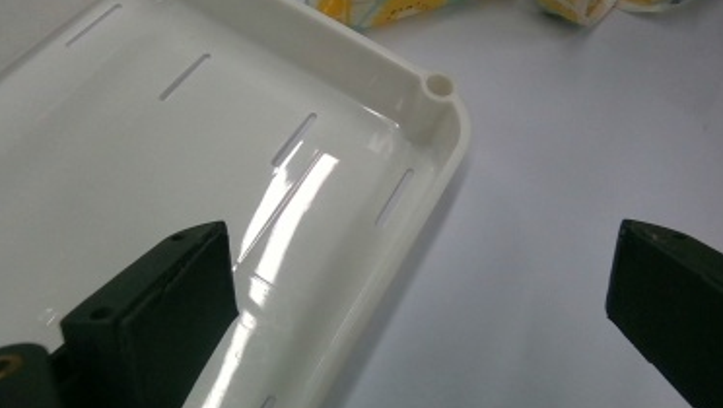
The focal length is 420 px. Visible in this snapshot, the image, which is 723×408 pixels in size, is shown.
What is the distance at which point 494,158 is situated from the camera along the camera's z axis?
0.216 meters

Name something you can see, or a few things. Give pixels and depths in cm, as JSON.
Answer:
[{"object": "tray", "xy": [395, 67], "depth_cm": 18.5}]

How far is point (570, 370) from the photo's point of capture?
0.583ft

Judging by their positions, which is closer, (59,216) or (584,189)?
(59,216)

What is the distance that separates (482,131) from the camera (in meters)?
0.222

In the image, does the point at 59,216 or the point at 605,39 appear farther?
the point at 605,39

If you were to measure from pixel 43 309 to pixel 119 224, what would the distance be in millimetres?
41

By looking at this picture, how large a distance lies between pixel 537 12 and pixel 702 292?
0.794 feet

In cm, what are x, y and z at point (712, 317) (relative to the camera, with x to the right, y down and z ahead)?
(5.8, 1.9, 6.6)

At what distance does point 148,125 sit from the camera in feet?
0.659

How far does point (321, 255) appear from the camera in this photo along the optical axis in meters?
0.186

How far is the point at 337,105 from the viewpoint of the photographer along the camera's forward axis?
0.215 m

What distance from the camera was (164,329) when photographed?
0.070 metres

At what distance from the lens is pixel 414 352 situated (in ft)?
0.569

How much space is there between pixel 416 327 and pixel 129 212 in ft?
0.435

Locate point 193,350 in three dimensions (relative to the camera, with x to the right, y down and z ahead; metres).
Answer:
(-0.031, 0.027, 0.079)

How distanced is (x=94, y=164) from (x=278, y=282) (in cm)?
9.8
